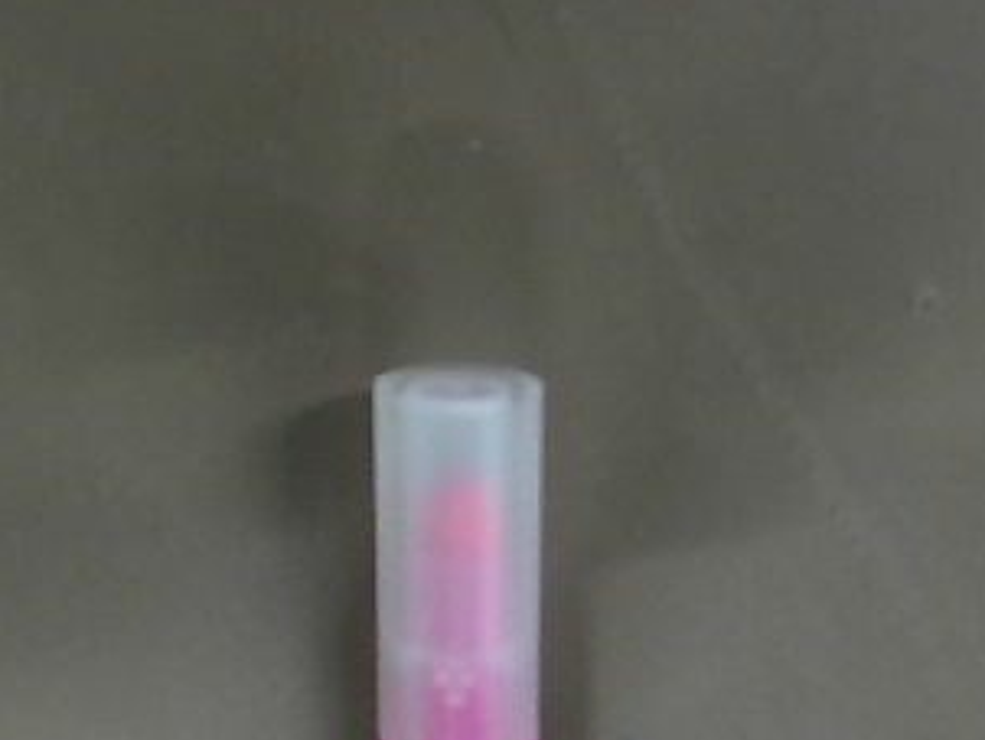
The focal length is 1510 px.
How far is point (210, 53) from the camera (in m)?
0.149
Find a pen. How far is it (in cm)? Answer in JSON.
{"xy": [454, 428], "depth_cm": 14.3}
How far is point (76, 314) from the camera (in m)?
0.156
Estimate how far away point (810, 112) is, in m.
0.146
